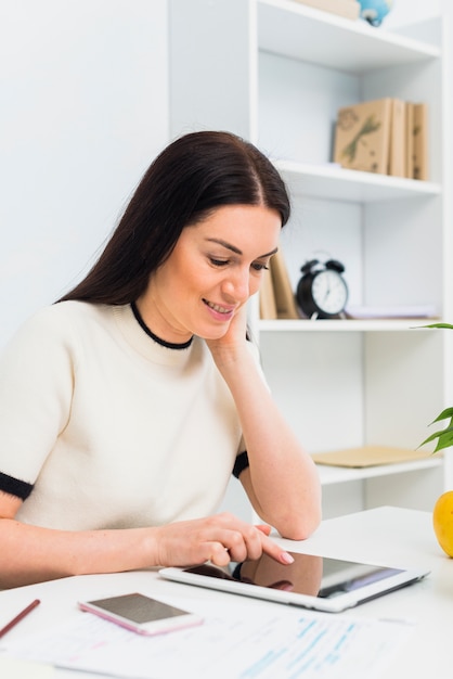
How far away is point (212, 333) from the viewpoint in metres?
1.52

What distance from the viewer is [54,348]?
4.60ft

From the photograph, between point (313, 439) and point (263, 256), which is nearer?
point (263, 256)

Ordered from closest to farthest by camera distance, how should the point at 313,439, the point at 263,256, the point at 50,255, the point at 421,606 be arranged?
the point at 421,606 → the point at 263,256 → the point at 50,255 → the point at 313,439

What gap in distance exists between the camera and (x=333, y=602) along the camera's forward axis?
997 millimetres

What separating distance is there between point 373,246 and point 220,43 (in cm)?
103

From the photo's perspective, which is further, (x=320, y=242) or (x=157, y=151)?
(x=320, y=242)

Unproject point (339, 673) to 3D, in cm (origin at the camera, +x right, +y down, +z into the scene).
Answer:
(10, 29, 80)

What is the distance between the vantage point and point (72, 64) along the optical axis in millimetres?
2381

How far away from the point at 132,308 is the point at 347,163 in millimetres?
1645

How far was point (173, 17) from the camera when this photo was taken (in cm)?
258

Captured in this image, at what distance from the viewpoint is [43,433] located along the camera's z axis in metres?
1.33

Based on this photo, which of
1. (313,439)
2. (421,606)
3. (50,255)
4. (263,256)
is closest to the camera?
(421,606)

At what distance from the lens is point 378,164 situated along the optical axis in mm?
2912

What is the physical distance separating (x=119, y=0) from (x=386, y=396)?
61.4 inches

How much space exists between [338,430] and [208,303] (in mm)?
1755

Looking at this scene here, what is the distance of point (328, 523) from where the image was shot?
1.56 metres

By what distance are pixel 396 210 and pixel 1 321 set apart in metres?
1.48

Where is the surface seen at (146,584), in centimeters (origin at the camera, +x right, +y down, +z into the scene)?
(-10, 30, 114)

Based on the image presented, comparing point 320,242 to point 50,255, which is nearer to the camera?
point 50,255

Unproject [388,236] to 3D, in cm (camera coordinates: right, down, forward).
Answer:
(56, -35, 316)

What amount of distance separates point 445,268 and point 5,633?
2.32m

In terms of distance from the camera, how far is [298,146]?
2.99m
